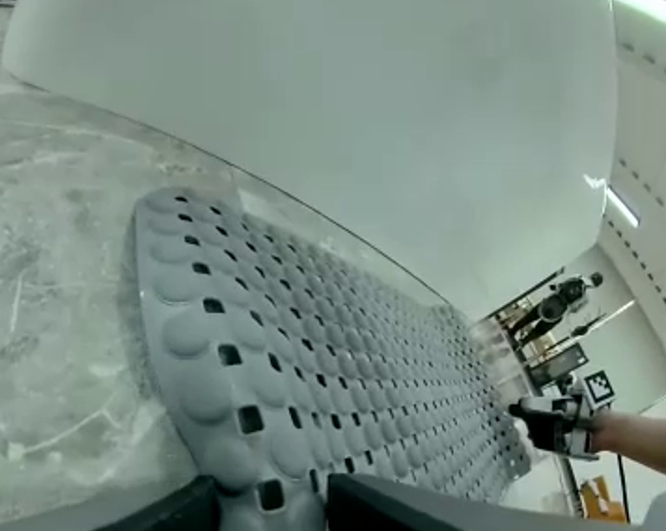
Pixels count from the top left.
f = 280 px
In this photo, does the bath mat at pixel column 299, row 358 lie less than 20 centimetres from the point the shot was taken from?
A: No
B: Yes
B
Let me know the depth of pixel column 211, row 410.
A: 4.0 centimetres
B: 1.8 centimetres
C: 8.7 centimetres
C
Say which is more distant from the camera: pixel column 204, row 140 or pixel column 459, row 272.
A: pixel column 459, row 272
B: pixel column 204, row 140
A
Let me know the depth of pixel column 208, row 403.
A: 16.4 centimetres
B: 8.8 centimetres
B
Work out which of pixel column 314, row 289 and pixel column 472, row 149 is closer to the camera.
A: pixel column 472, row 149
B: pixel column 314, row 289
B
